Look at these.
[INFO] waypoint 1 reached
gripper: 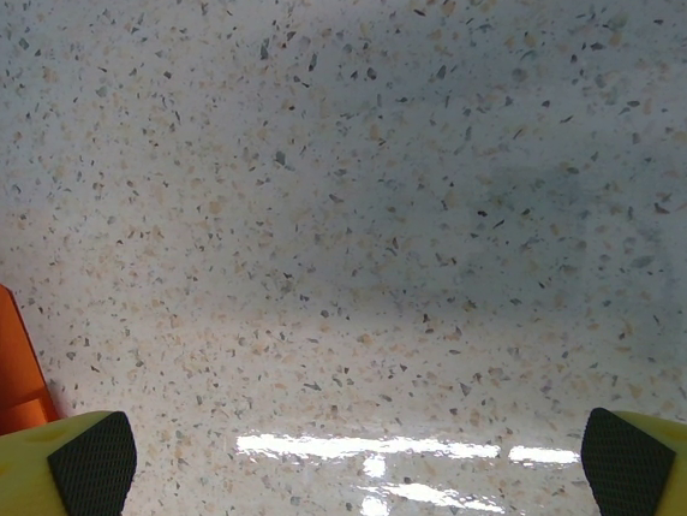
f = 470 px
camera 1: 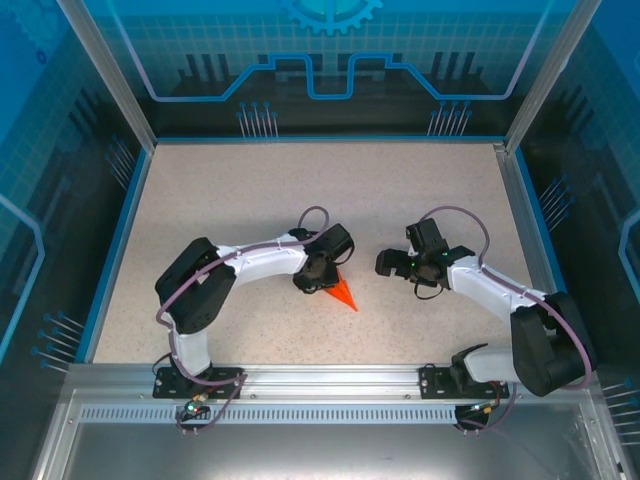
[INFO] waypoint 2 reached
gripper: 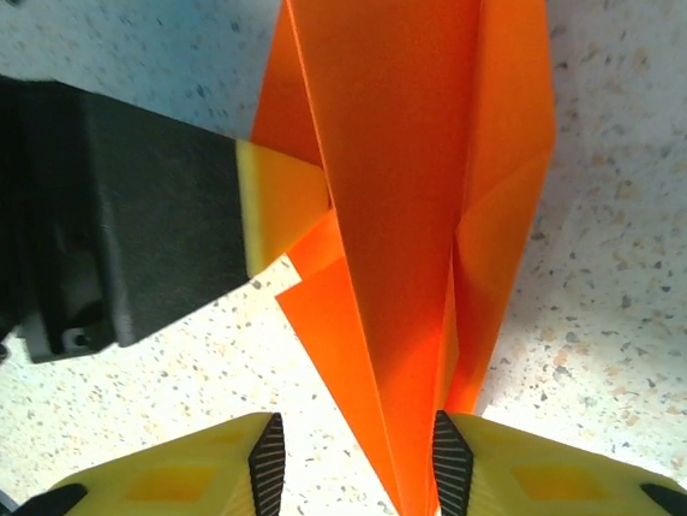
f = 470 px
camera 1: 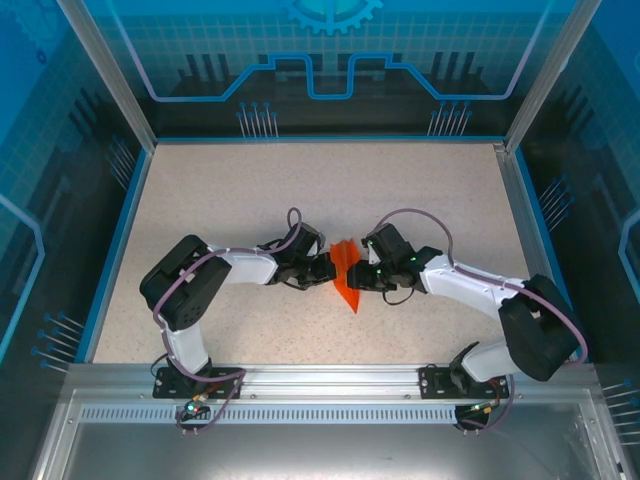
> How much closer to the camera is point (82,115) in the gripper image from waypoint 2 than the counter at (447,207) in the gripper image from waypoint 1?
2.6 cm
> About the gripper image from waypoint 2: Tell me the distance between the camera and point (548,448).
7.1 cm
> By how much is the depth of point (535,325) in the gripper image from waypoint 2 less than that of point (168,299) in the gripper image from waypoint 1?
3.1 cm
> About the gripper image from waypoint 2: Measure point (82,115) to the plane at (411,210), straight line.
7.4 cm
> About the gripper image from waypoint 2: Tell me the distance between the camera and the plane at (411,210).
11.1 cm
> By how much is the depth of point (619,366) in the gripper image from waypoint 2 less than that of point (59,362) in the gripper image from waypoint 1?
6.0 cm
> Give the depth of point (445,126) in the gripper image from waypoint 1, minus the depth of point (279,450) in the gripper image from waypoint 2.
3.4 cm
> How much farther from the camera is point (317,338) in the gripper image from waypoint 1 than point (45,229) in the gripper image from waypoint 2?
3.3 cm
